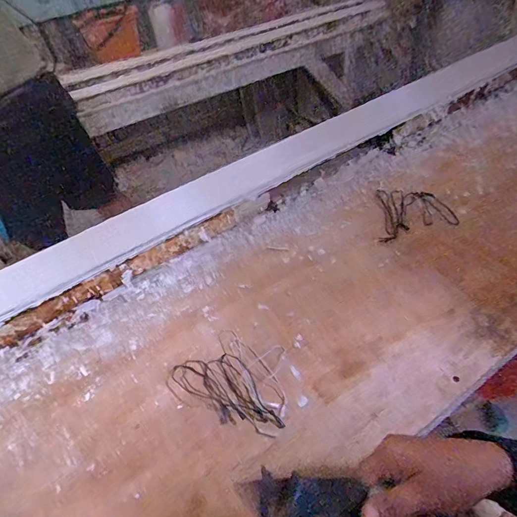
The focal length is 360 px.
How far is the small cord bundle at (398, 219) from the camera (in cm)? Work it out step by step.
Edge pixels: (384, 226), (459, 220)
True size ≈ 14.5 cm
Size in the image = √((459 - 384)² + (226 - 220)²) = 75 px
Depth = focal length × true size / size in the image = 360 × 14.5 / 75 = 69.6 cm
